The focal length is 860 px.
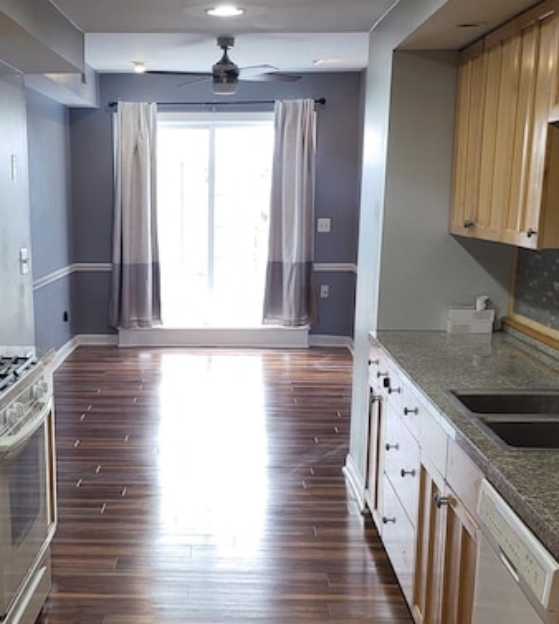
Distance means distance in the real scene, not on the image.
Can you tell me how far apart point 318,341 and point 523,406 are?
19.5ft

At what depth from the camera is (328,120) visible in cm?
859

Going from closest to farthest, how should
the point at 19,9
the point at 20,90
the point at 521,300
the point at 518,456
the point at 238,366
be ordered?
the point at 518,456 → the point at 19,9 → the point at 521,300 → the point at 20,90 → the point at 238,366

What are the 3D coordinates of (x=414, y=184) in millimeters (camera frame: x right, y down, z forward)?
(618, -587, 4157)

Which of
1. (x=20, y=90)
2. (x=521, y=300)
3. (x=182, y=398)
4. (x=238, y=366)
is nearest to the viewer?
(x=521, y=300)

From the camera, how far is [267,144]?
8790 mm

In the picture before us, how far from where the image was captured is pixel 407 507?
324 centimetres

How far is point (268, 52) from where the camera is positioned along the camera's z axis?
22.9ft

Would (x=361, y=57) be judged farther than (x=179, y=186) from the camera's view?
No

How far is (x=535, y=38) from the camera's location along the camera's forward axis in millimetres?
3151

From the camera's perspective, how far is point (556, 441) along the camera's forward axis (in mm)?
2730

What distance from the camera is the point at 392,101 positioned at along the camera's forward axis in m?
4.10

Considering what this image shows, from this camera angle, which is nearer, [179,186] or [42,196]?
[42,196]

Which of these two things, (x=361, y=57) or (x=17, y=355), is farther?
(x=361, y=57)

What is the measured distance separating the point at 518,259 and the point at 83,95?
189 inches

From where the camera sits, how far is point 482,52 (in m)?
3.74

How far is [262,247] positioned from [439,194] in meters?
4.85

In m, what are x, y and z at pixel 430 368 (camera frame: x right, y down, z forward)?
(0.58, 0.22, 3.38)

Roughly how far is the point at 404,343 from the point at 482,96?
3.54ft

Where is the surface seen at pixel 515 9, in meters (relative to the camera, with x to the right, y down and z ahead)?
(0.82, -1.06, 3.22)

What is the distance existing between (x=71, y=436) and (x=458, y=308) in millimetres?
2716

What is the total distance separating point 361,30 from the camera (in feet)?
15.1

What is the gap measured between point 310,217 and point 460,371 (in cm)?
536
